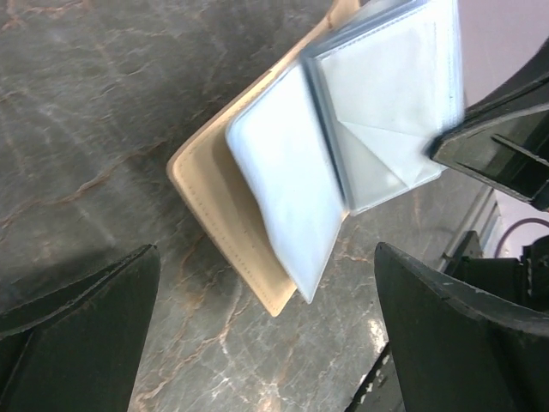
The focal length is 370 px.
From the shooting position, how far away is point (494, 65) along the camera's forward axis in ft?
2.017

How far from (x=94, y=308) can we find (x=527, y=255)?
469mm

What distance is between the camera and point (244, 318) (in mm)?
201

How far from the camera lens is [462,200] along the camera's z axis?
0.531 meters

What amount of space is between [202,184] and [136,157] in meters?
0.050

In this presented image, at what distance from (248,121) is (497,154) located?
153 millimetres

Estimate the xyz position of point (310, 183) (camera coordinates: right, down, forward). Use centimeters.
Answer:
(1.6, -1.0, 17.0)

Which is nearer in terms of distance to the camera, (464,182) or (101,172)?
(101,172)

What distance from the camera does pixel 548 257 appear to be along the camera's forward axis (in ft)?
1.266

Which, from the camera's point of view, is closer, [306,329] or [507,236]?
[306,329]

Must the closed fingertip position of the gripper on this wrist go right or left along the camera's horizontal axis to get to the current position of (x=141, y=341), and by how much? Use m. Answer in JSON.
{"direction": "left", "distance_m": 0.042}

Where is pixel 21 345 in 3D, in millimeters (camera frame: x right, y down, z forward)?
(-46, 25, 66)

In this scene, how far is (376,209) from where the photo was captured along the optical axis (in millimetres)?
329

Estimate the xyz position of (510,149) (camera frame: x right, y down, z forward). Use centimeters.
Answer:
(13.3, -3.2, 20.9)

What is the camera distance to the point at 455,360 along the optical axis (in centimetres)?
8.4

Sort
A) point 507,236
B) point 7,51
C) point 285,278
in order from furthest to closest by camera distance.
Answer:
point 507,236, point 285,278, point 7,51

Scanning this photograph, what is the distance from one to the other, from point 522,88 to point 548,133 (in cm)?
3.3

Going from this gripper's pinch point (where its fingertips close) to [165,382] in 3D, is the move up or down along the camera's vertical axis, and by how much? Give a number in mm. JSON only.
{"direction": "down", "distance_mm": 59}

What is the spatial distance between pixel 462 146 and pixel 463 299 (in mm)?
127

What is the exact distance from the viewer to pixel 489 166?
209mm

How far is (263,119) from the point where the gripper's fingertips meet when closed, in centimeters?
5.2

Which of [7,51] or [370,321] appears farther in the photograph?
[370,321]

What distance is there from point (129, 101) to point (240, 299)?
114 millimetres

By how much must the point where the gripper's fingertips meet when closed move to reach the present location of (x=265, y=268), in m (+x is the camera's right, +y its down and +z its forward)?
(-0.001, 0.010, 0.022)

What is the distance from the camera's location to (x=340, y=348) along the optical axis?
264 mm

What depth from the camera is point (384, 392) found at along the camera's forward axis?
0.303m

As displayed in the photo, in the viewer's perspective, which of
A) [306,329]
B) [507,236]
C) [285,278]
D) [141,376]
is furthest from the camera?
[507,236]
